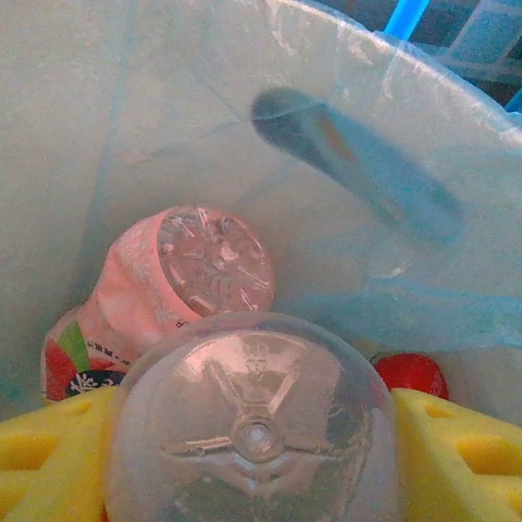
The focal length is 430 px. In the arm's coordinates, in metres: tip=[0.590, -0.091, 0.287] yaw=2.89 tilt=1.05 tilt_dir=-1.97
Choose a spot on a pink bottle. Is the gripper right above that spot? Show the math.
Pink bottle: at (189, 263)
Going straight down, the gripper lands at: (254, 415)
Gap right in the picture ≈ -0.015 m
Gap up in the picture ≈ 0.064 m
Picture right, in the arm's axes = (cos(yaw), sin(yaw)) = (cos(2.89), sin(2.89)) = (-0.969, 0.249)
Picture up, in the arm's axes = (-sin(yaw), cos(yaw)) = (-0.249, -0.969)
Move = gap right * picture right + gap up * picture up = -0.015 * (-0.969, 0.249) + 0.064 * (-0.249, -0.969) = (-0.001, -0.066) m
New position = tip + move = (0.590, -0.091) + (-0.001, -0.066) = (0.589, -0.157) m
Length of the move = sqrt((-0.001)^2 + (-0.066)^2) = 0.066 m
Lined up (within 0.02 m)? 0.066 >= 0.02, so no
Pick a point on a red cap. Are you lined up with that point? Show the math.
Red cap: at (402, 370)
Going straight down, the gripper lands at: (254, 415)
Gap right in the picture ≈ 0.066 m
Gap up in the picture ≈ 0.029 m
Picture right, in the arm's axes = (cos(yaw), sin(yaw)) = (cos(2.89), sin(2.89)) = (-0.969, 0.249)
Picture up, in the arm's axes = (-sin(yaw), cos(yaw)) = (-0.249, -0.969)
Move = gap right * picture right + gap up * picture up = 0.066 * (-0.969, 0.249) + 0.029 * (-0.249, -0.969) = (-0.071, -0.012) m
New position = tip + move = (0.590, -0.091) + (-0.071, -0.012) = (0.519, -0.103) m
Length of the move = sqrt((-0.071)^2 + (-0.012)^2) = 0.072 m
Lined up (within 0.02 m)? 0.072 >= 0.02, so no
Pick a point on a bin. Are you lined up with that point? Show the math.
Bin: at (61, 120)
Going straight down, the gripper lands at: (254, 415)
Gap right in the picture ≈ -0.067 m
Gap up in the picture ≈ 0.100 m
Picture right, in the arm's axes = (cos(yaw), sin(yaw)) = (cos(2.89), sin(2.89)) = (-0.969, 0.249)
Picture up, in the arm's axes = (-sin(yaw), cos(yaw)) = (-0.249, -0.969)
Move = gap right * picture right + gap up * picture up = -0.067 * (-0.969, 0.249) + 0.100 * (-0.249, -0.969) = (0.040, -0.114) m
New position = tip + move = (0.590, -0.091) + (0.040, -0.114) = (0.630, -0.205) m
Length of the move = sqrt(0.040^2 + (-0.114)^2) = 0.121 m
Lined up (within 0.02 m)? 0.121 >= 0.02, so no
